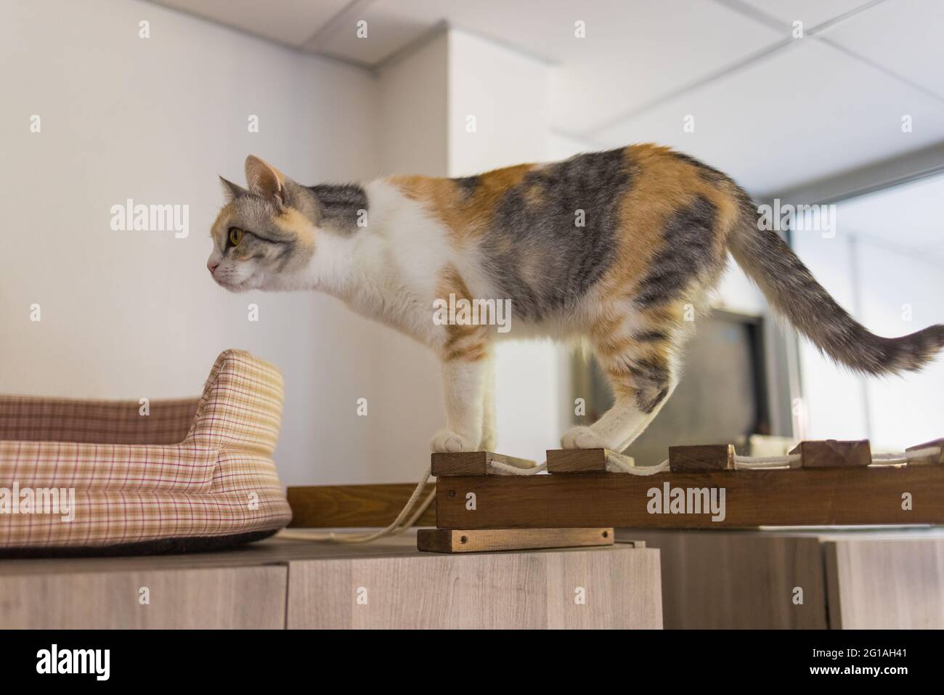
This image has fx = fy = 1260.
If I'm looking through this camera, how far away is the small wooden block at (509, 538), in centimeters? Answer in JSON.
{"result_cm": 106.4}
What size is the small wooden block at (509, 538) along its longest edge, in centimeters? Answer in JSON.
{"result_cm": 16.5}
